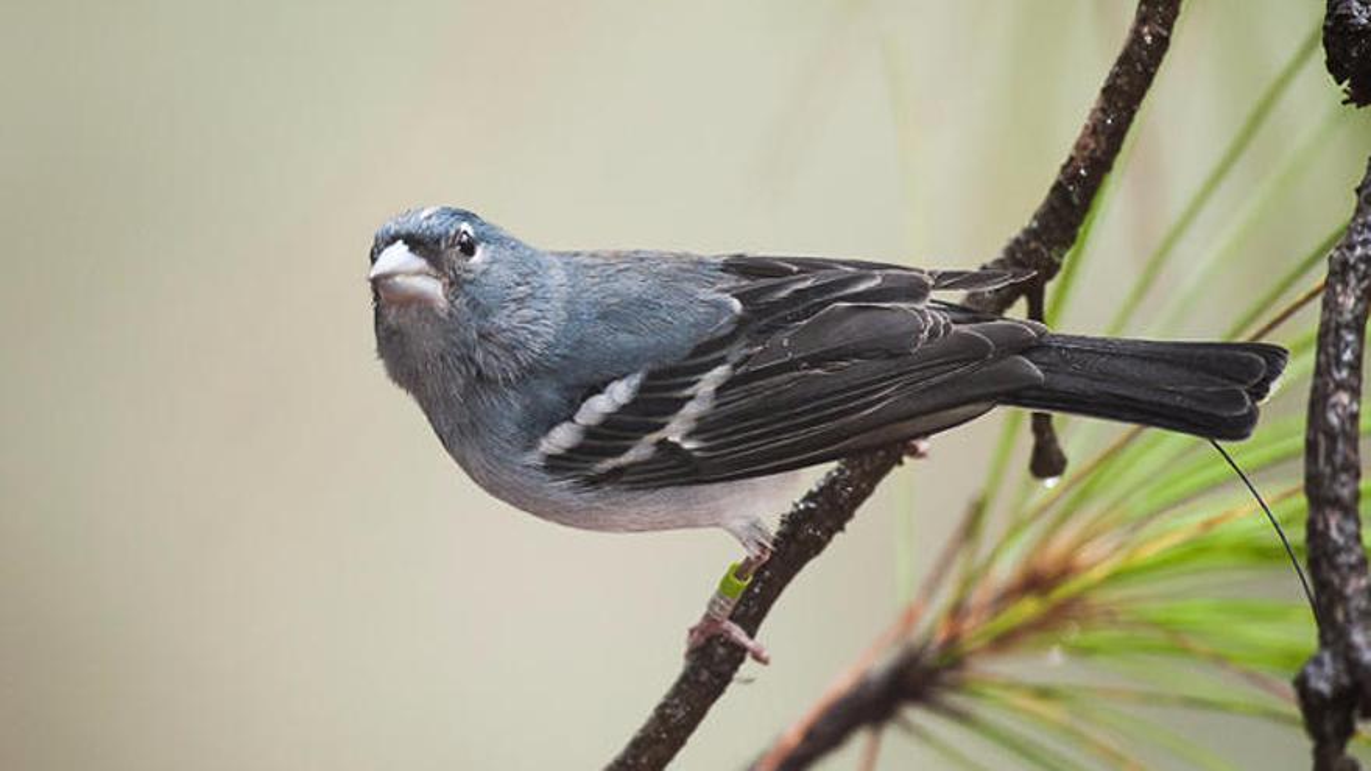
<question>Jaw opening for the bird?</question>
<answer>5.9 cm.</answer>
